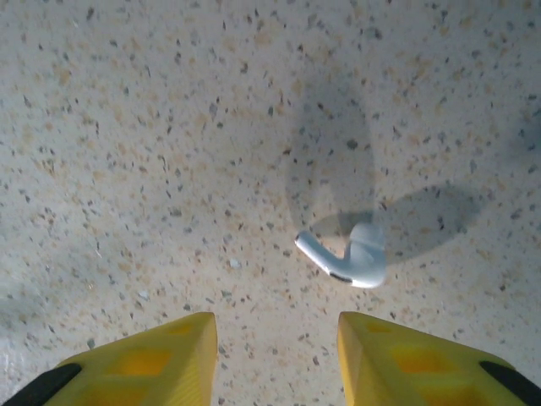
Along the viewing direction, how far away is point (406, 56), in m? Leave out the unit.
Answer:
0.109
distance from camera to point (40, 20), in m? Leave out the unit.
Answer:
0.119
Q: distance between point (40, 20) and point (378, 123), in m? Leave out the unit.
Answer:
0.127
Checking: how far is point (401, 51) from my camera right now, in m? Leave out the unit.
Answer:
0.109
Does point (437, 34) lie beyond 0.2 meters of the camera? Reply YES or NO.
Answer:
NO
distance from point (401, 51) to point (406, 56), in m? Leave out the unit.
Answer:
0.002
